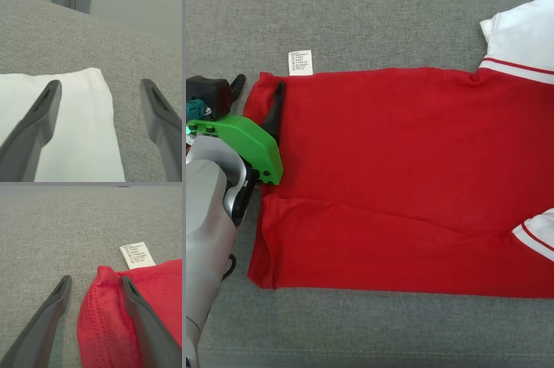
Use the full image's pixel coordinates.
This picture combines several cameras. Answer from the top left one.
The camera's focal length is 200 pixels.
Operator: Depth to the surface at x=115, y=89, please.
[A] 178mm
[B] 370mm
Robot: A
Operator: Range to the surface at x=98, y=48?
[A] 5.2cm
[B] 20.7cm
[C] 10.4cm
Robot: B
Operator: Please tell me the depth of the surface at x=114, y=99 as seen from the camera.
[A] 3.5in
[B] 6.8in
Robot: B
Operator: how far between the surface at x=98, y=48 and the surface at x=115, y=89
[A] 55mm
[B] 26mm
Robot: A
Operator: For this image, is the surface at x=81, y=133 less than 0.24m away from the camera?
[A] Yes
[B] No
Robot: A
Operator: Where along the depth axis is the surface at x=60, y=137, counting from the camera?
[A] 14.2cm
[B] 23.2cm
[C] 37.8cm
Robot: A
